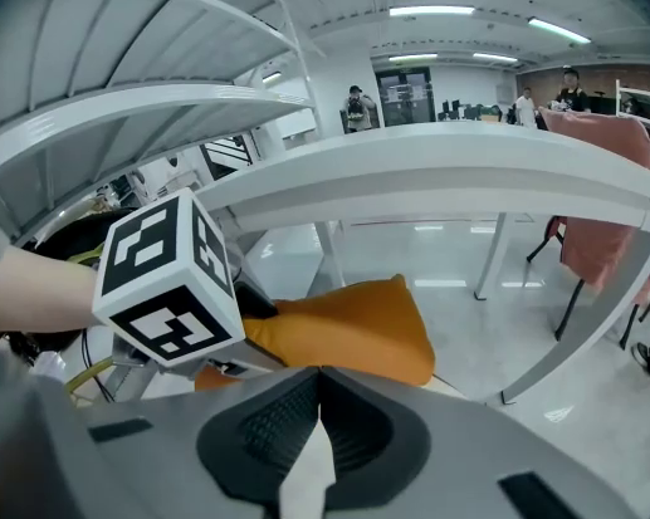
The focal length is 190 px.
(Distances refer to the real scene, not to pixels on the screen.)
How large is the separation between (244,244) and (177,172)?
290.8 centimetres

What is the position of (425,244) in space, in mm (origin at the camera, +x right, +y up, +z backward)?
(685, 111, -1207)

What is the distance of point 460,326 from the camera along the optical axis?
2.285 feet

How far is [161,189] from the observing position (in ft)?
9.22

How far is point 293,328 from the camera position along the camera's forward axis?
0.21 m

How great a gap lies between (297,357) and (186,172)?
385.1cm

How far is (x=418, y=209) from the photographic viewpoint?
165 millimetres

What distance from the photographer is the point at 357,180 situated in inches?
6.33

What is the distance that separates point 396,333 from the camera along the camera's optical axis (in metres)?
0.21

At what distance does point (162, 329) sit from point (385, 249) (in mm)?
1300

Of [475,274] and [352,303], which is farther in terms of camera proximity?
[475,274]

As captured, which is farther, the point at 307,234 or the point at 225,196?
the point at 307,234

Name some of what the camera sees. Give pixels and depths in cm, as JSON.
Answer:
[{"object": "orange cushion", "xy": [338, 326], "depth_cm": 21.0}]

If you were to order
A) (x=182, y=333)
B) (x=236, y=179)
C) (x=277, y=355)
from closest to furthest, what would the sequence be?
(x=182, y=333) → (x=236, y=179) → (x=277, y=355)

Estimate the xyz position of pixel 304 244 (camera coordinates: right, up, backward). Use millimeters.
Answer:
(-140, 106, -1316)

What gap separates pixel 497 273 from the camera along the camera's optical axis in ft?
2.16

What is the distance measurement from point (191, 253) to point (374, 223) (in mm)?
1636

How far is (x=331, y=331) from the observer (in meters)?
0.21
